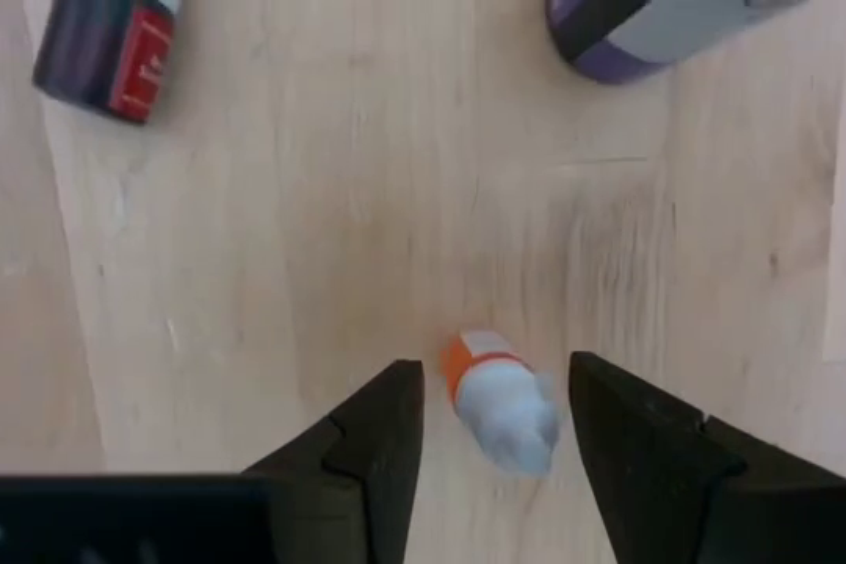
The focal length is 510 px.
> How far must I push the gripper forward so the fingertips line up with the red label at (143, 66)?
Roughly 6 millimetres.
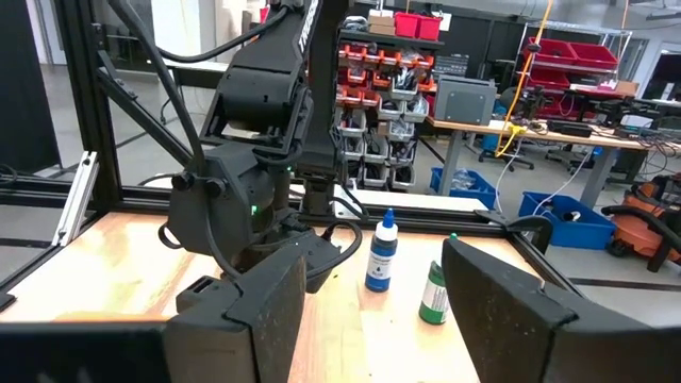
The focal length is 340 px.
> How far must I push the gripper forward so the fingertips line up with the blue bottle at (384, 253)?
Roughly 289 millimetres.
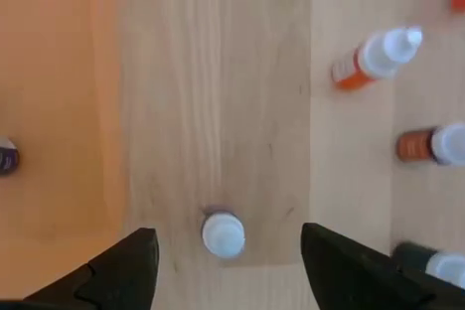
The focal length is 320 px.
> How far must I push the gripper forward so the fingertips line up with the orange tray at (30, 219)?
Roughly 40 millimetres.
